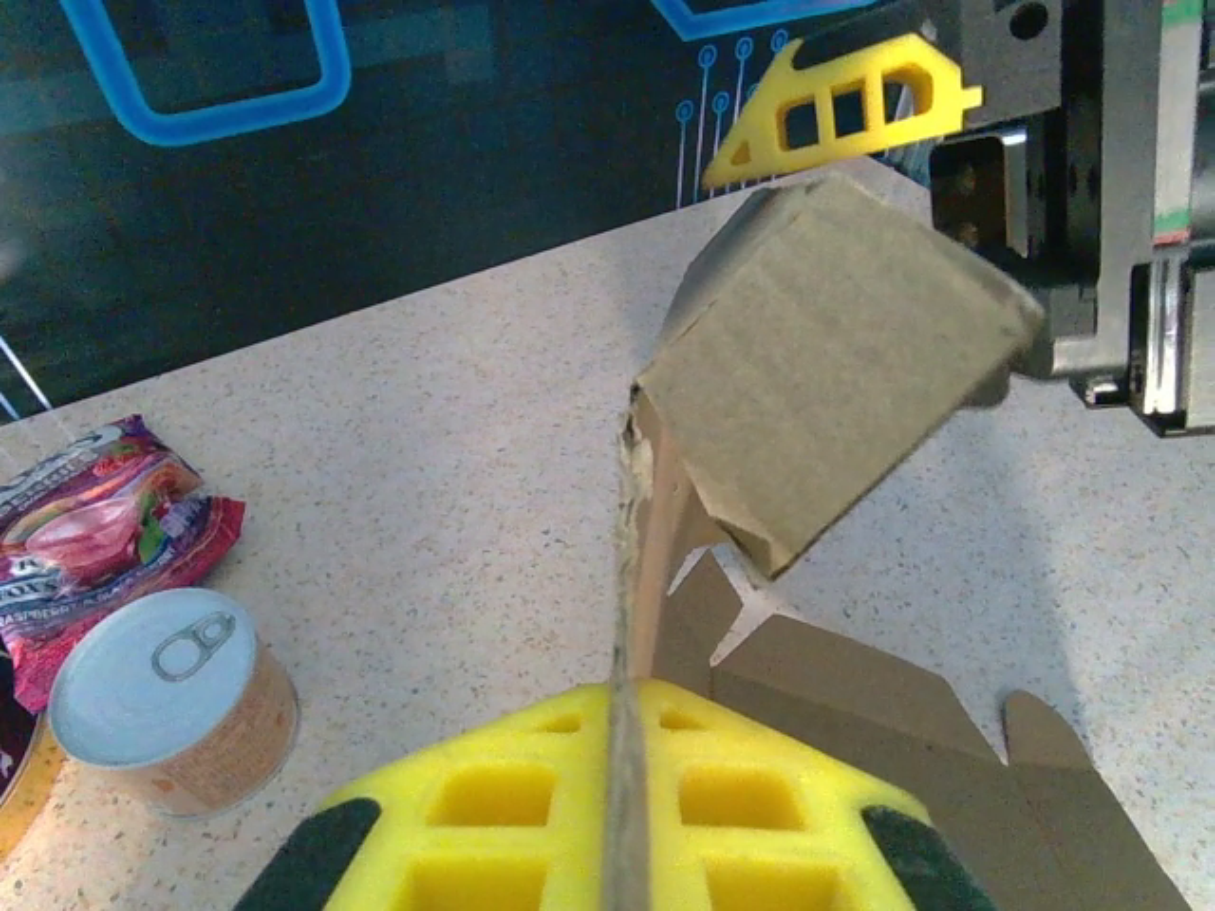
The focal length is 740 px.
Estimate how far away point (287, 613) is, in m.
0.38
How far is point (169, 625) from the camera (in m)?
0.30
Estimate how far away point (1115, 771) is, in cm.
32.7
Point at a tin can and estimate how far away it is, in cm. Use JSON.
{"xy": [168, 697], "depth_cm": 28.1}
